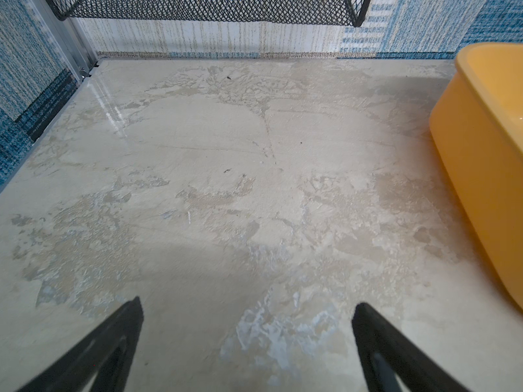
<question>how far to the yellow tray at x=502, y=115 from gripper tips in each direction
(A) left 174mm, up 63mm, forward 94mm (B) right 174mm, down 63mm, forward 94mm (C) left 174mm, down 63mm, forward 94mm (D) right 174mm, up 63mm, forward 94mm</question>
<answer>(D) right 174mm, up 63mm, forward 94mm</answer>
